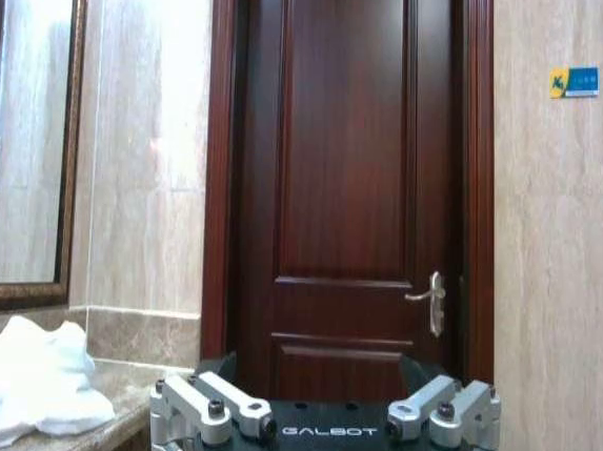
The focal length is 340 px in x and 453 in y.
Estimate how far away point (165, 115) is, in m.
1.08
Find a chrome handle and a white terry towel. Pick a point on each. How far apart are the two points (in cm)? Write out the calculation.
Chrome handle: pixel (436, 293), depth ≈ 102.3 cm
White terry towel: pixel (24, 380), depth ≈ 58.9 cm
Gap in the image plane ≈ 88.1 cm
Depth gap = 102.3 − 58.9 = 43.4 cm
Straight-line distance = √(gap in the image plane² + depth gap²) = √(88.1² + 43.4²) = 98.2 cm
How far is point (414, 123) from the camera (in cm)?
107.6
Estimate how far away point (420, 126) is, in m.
1.07
